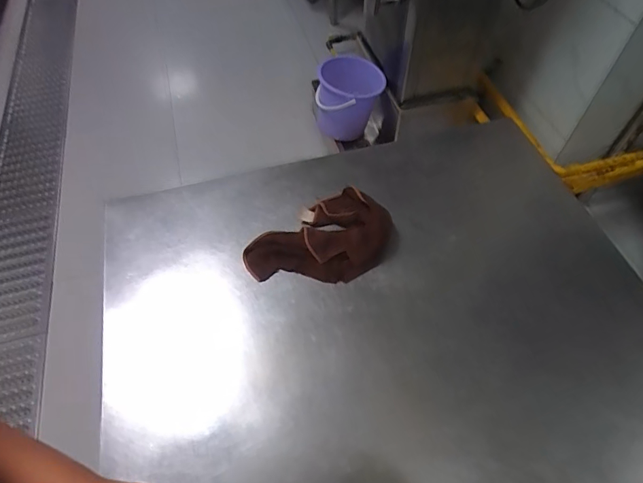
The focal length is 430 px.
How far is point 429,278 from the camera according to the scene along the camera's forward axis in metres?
0.668

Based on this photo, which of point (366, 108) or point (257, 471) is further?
point (366, 108)

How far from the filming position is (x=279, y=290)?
0.653m

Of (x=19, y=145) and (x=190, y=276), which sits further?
(x=19, y=145)

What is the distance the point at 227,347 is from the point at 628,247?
1649 mm

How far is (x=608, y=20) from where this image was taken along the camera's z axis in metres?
1.426

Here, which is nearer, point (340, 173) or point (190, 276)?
point (190, 276)

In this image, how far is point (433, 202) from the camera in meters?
0.805

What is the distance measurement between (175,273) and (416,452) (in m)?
0.426

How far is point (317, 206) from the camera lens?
73.3cm

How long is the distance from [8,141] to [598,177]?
8.044 feet

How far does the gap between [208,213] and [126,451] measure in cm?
36.9

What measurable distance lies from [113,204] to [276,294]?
1.150 feet

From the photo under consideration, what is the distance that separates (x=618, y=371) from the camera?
1.978 ft

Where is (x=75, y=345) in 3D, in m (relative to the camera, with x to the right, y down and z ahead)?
(-0.850, 0.361, 1.488)

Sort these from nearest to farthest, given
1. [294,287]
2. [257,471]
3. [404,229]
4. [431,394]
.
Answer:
[257,471] < [431,394] < [294,287] < [404,229]

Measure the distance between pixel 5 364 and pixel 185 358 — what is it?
1.182 meters

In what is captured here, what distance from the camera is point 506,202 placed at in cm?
78.1

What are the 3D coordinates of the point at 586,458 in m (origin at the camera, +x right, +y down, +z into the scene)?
(0.325, 0.266, 0.529)

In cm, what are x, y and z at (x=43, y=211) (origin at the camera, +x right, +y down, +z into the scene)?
(-112.4, -12.2, 174.1)

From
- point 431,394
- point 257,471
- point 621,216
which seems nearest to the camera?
point 257,471

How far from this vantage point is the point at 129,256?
0.672 meters

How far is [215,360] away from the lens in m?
0.598
